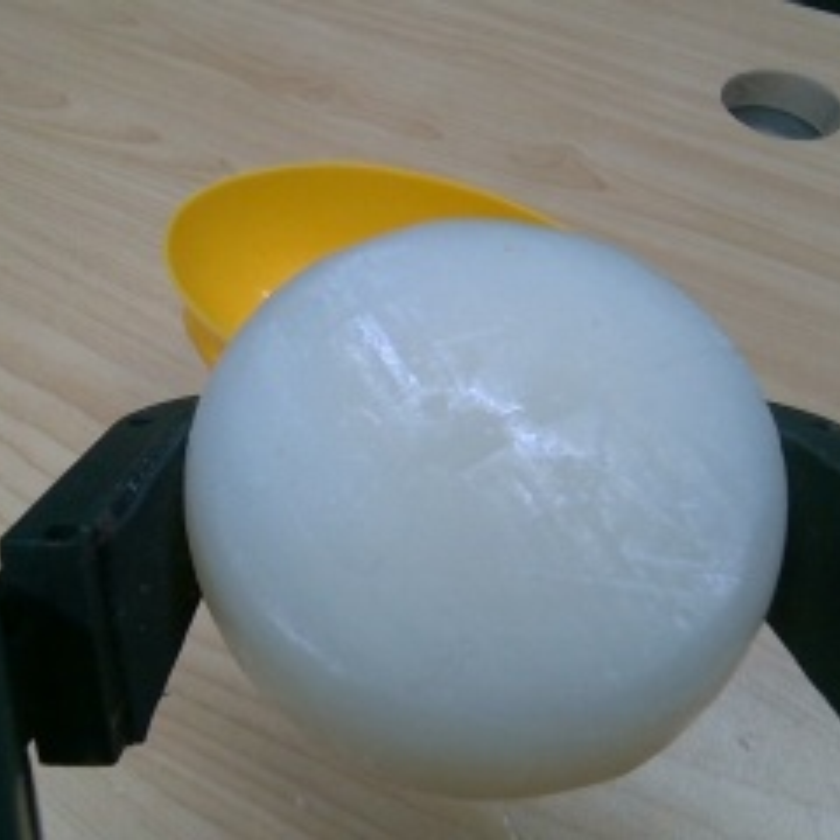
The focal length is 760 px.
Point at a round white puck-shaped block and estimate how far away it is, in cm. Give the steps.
Pixel: (484, 484)
Endpoints: (266, 302), (702, 702)
Span in pixels = sqrt((702 - 266)^2 + (702 - 302)^2) = 592 px
Physical span ≈ 5.9 cm
Distance = focal length * physical span / span in pixels = 760 * 5.9 / 592 = 7.6 cm
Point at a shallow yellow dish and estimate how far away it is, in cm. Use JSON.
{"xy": [285, 215], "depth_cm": 20.6}
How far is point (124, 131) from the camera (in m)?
0.303
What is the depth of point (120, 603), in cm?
7.1
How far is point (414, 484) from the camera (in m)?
0.072
